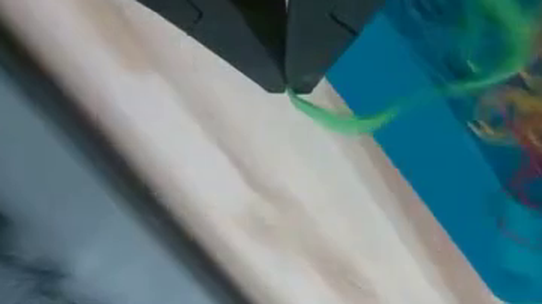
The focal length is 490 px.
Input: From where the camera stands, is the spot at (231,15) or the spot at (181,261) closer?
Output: The spot at (231,15)
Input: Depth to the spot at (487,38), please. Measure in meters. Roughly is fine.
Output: 0.22 m
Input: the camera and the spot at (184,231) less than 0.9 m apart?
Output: Yes
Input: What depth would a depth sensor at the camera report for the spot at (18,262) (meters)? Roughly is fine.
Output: 2.85 m
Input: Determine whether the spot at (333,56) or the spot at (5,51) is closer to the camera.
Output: The spot at (333,56)
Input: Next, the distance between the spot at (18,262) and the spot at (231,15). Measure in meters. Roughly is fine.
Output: 3.16 m
